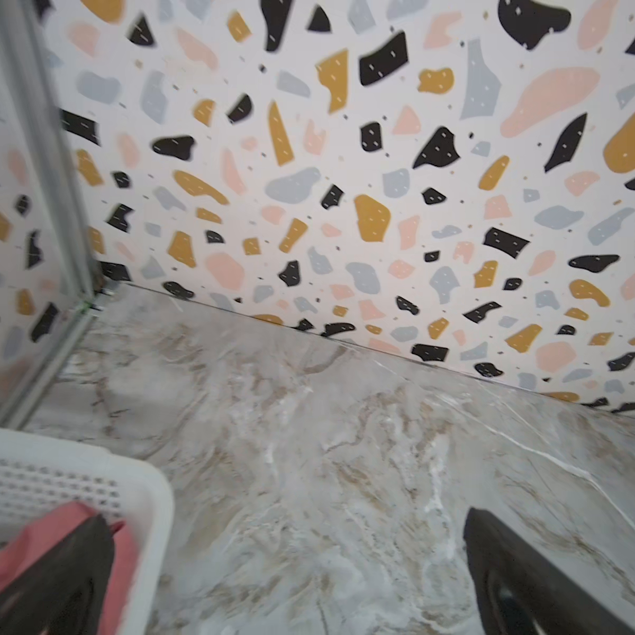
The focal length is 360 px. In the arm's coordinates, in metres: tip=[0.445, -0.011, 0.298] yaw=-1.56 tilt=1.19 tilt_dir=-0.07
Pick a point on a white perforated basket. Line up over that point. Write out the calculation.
White perforated basket: pixel (6, 472)
Going straight down, the gripper lands at: (214, 626)
Offset right in the picture ≈ -0.178 m
Offset up in the picture ≈ 0.085 m
Picture right, in the arm's axes = (cos(yaw), sin(yaw)) = (cos(-1.56), sin(-1.56)) = (0.011, -1.000)
Picture up, in the arm's axes = (-sin(yaw), cos(yaw)) = (1.000, 0.011)
Move = offset right * picture right + offset up * picture up = -0.178 * (0.011, -1.000) + 0.085 * (1.000, 0.011) = (0.083, 0.179) m
New position = tip + move = (0.445, -0.011) + (0.083, 0.179) = (0.528, 0.168) m
Length of the move = sqrt(0.083^2 + 0.179^2) = 0.197 m
Lined up to begin with (within 0.02 m)? 0.197 >= 0.02, so no
